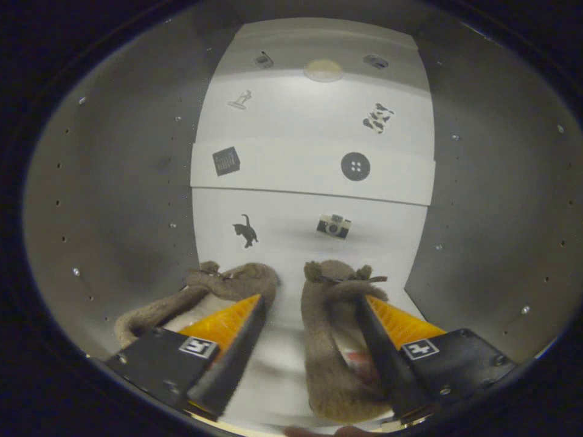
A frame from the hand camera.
Query: I'm wondering how far the cat near (246, 231) is from the white back panel near (310, 176). Answer in centimetres. Tell me briefly.
Result: approx 12.4 cm
Query: Which is the more distant of the cat near (246, 231) and pixel (467, 223)? Tell me briefly.
Result: The cat near (246, 231) is farther.
Query: Say which is nearer to the lens: pixel (341, 251) or pixel (435, 293). Tell me briefly.
Result: Pixel (435, 293) is nearer the lens.
Query: Camera-to-white back panel near (310, 176) range in centimetres? Tell me briefly.
Result: Looks like 25.0 cm.
Query: need distance pixel (173, 287) to pixel (213, 99)
Answer in centimetres. Tell me briefly.
Result: My estimate is 32.2 cm.
Query: If I'm looking through this camera, how far away is pixel (303, 210) in centimetres? Tell me briefly.
Result: Pixel (303, 210) sits about 26.2 cm away.
Query: Pixel (358, 138) is how far from the camera in centimetres? Tell me briefly.
Result: Roughly 23.0 cm from the viewpoint.
